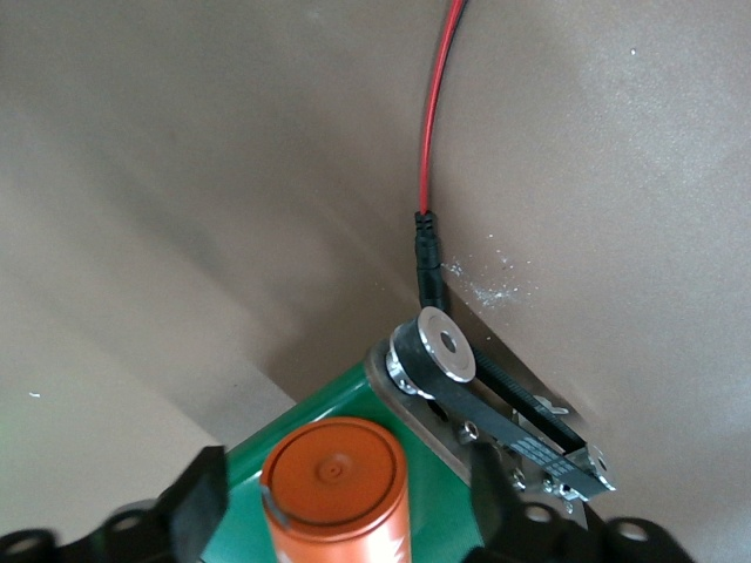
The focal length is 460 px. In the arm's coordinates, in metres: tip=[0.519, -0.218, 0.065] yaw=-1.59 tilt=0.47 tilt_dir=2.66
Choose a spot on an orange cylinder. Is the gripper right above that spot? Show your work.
Orange cylinder: pixel (338, 485)
Where the gripper would land: (350, 458)
Gap right in the picture ≈ 0.000 m
Gap up in the picture ≈ 0.003 m
Picture right, in the arm's axes = (cos(yaw), sin(yaw)) = (cos(-1.59), sin(-1.59)) = (-0.019, -1.000)
Picture up, in the arm's axes = (-sin(yaw), cos(yaw)) = (1.000, -0.019)
Move = gap right * picture right + gap up * picture up = 0.000 * (-0.019, -1.000) + 0.003 * (1.000, -0.019) = (0.003, 0.000) m
Target = tip + move = (0.519, -0.218) + (0.003, 0.000) = (0.522, -0.218) m
Length of the move = sqrt(0.003^2 + 0.000^2) = 0.003 m
Lined up (within 0.02 m)? 0.003 < 0.02, so yes
